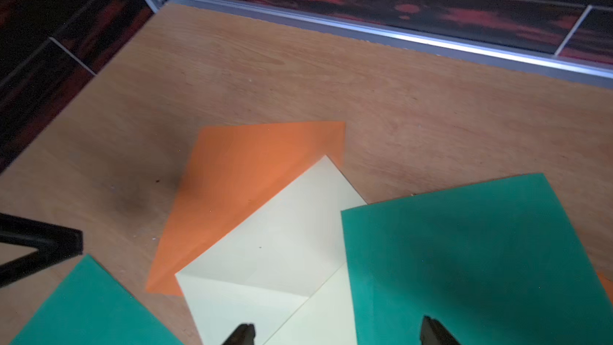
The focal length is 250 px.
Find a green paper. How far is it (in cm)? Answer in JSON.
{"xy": [473, 256], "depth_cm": 20.8}
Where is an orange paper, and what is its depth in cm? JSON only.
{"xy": [247, 160], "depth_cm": 28.8}
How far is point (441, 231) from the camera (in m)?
0.22
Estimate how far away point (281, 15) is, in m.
0.40
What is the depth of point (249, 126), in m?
0.31
